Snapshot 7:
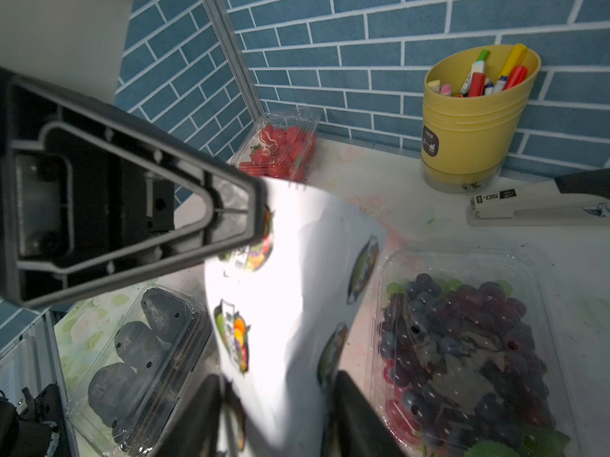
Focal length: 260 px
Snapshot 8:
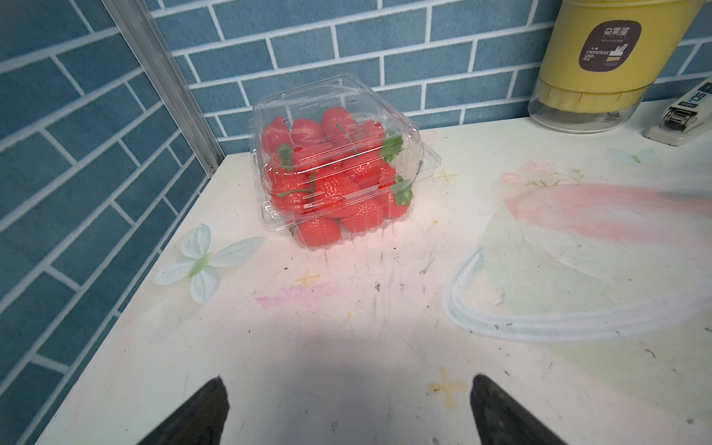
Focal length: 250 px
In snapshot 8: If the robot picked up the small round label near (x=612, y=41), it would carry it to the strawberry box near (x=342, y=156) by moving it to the left in the frame.
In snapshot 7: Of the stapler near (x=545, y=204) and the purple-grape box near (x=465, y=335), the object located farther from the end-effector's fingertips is the stapler.
